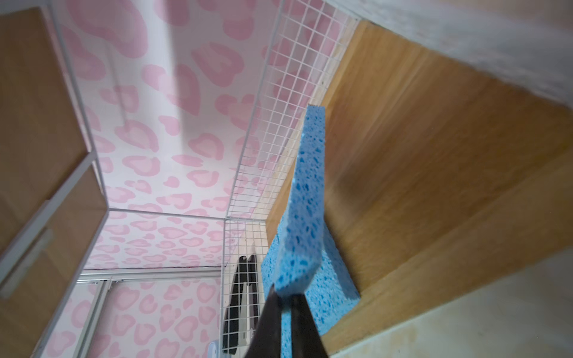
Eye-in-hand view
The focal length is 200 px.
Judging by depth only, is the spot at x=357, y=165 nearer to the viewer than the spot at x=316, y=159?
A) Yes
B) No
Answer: B
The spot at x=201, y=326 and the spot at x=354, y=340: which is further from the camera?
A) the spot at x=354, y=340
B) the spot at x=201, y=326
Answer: B
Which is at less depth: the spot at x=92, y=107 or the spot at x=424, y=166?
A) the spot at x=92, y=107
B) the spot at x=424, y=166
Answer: B
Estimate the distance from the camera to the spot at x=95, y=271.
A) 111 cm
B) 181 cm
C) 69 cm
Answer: C
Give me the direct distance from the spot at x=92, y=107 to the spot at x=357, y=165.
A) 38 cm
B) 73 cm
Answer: A
